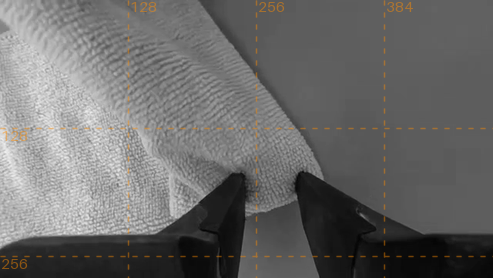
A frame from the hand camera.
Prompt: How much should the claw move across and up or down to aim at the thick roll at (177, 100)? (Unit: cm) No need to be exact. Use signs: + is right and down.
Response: (-4, -4)

